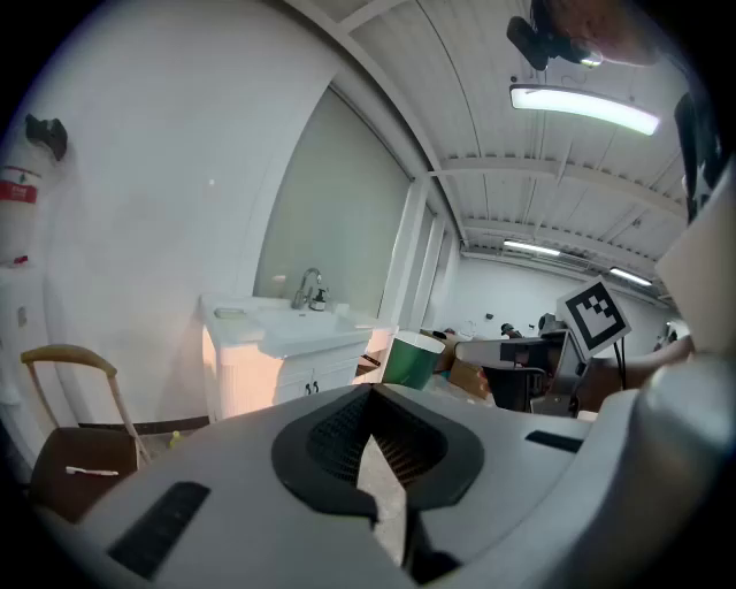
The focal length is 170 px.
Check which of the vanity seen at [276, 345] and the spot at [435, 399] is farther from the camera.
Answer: vanity seen at [276, 345]
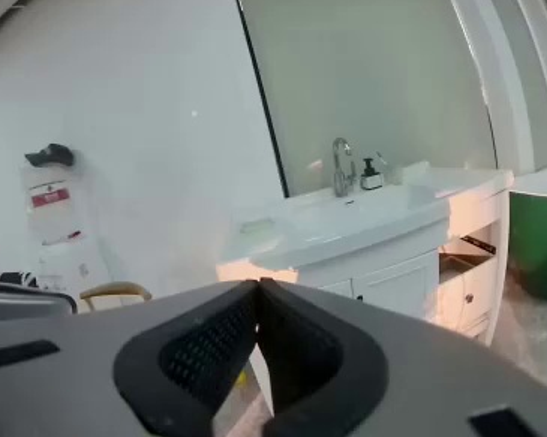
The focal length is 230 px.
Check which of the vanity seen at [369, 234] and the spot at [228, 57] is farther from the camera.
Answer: spot at [228, 57]
